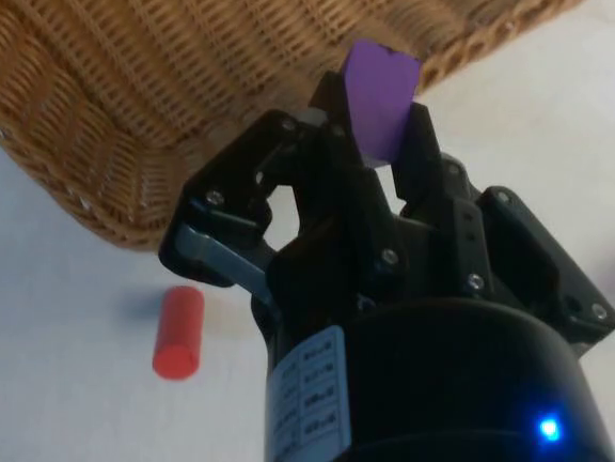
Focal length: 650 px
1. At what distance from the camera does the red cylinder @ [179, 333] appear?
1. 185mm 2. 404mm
2.
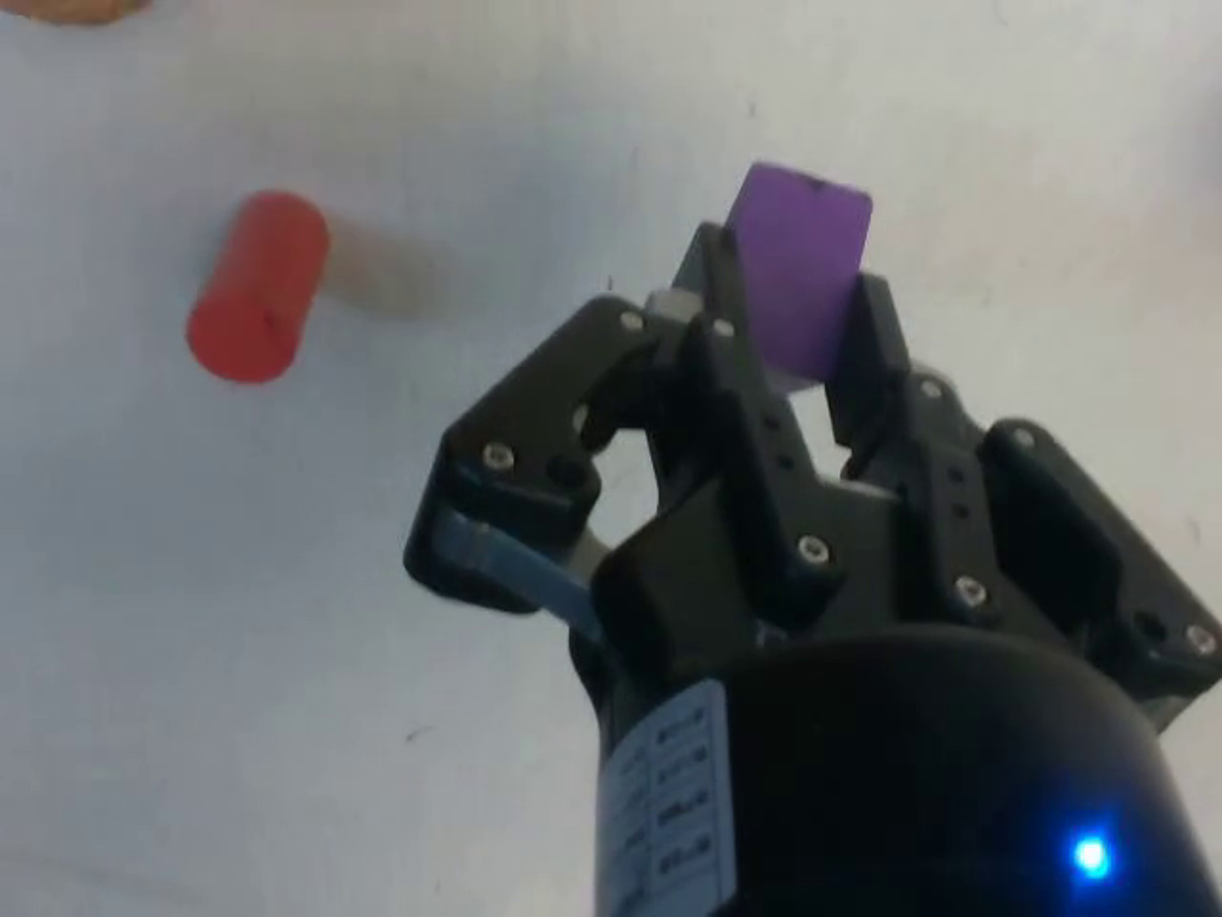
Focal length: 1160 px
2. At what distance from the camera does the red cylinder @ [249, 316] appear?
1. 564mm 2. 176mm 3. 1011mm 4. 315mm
4.
